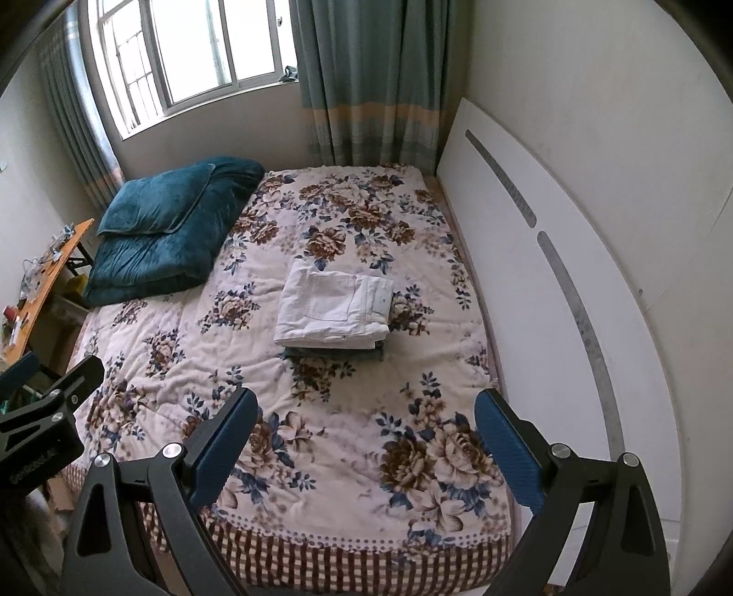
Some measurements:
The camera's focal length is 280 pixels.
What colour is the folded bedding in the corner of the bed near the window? It is dark teal.
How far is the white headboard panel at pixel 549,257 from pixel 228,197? 4.5 feet
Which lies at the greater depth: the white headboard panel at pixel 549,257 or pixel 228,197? pixel 228,197
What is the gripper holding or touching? The gripper isn't holding or touching anything.
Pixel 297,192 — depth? 4.6 feet
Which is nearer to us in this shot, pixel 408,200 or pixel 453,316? pixel 453,316
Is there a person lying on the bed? No, nobody is lying on the bed.
